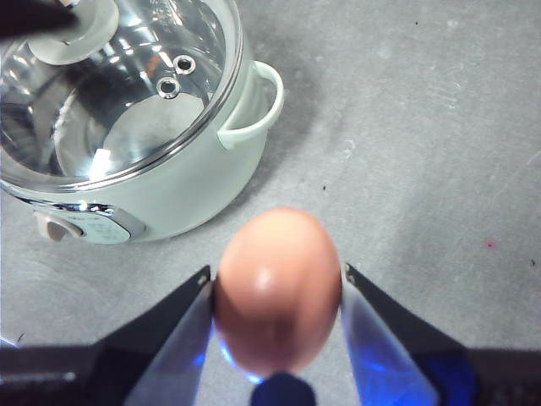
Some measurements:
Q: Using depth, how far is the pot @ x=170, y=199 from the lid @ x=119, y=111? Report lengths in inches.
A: 7.6
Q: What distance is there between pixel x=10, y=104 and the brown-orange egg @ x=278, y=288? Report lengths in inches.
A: 14.8
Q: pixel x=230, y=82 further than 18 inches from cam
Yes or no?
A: no
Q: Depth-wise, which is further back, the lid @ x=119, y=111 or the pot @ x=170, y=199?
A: lid
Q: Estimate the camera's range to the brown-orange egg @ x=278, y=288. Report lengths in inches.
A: 4.2
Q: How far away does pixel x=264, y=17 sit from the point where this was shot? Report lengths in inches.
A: 19.6
